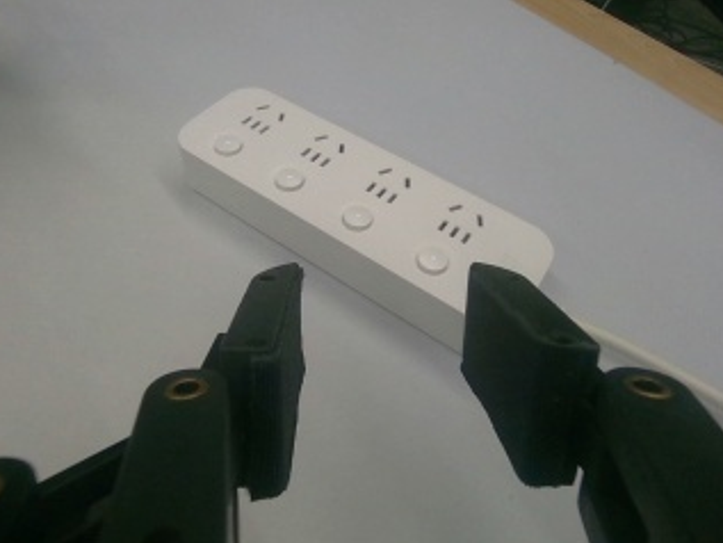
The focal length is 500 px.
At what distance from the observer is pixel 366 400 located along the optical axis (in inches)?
8.85

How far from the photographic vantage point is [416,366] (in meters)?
0.237

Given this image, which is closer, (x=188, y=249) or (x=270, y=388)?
(x=270, y=388)

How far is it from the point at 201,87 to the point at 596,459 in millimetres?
341

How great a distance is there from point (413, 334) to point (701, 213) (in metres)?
0.208

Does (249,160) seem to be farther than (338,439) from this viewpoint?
Yes

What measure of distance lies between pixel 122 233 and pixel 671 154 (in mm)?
354

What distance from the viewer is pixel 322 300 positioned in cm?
25.2

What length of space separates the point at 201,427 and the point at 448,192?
0.216 meters

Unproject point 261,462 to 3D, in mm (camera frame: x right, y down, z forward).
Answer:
(-15, 29, 74)

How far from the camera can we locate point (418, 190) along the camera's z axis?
25.7cm

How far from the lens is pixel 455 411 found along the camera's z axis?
22.6 cm

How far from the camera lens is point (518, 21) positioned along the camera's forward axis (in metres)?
0.427

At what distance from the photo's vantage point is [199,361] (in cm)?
22.6

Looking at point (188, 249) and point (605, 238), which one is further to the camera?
point (605, 238)

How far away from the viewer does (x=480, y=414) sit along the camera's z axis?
0.227 metres

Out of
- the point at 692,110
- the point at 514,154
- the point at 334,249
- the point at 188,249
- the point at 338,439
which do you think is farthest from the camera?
the point at 692,110

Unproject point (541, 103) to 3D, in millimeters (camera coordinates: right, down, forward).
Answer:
(128, -120, 362)

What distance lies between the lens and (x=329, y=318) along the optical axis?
0.808ft

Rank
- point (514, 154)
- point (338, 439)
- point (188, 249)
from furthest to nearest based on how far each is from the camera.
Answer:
1. point (514, 154)
2. point (188, 249)
3. point (338, 439)

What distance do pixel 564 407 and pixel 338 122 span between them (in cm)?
28.4

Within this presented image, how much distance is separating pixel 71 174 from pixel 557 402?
0.298 metres

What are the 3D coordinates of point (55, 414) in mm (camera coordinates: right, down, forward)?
(-132, 62, 205)
